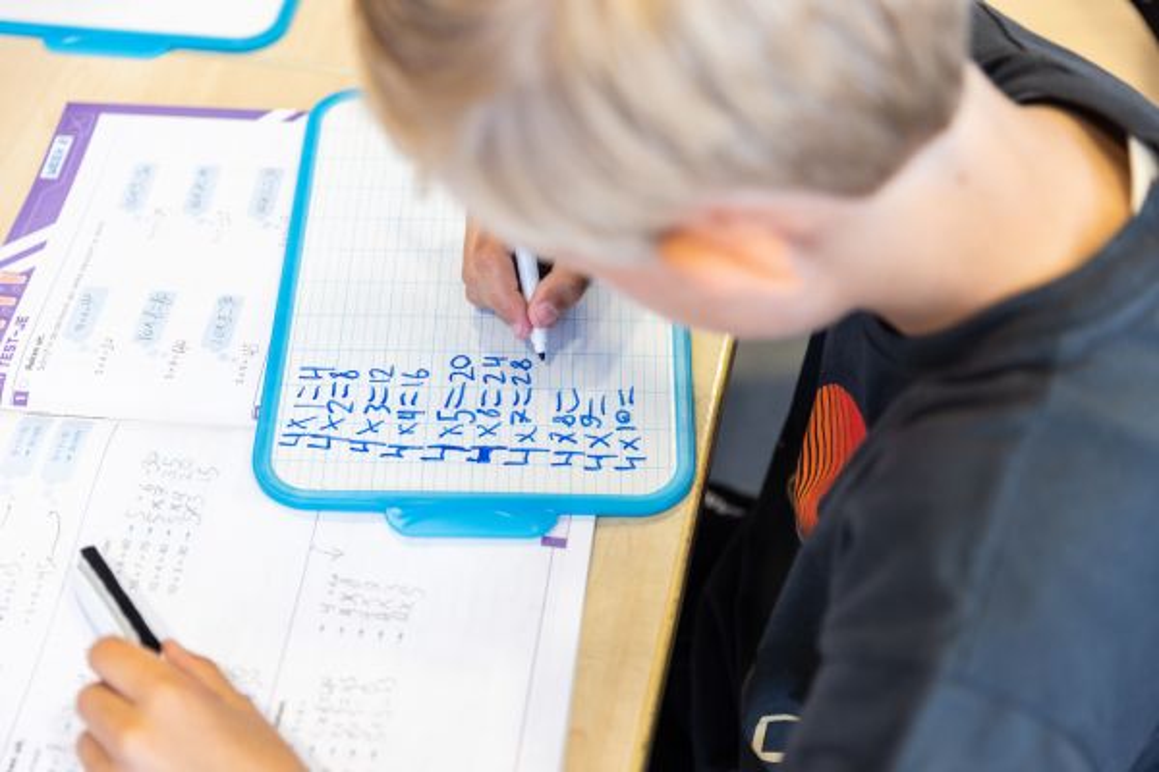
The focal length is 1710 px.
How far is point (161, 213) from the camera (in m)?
1.08
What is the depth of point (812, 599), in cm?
93.1
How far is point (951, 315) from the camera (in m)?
0.83
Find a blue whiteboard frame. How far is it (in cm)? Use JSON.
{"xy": [443, 504], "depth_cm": 94.6}
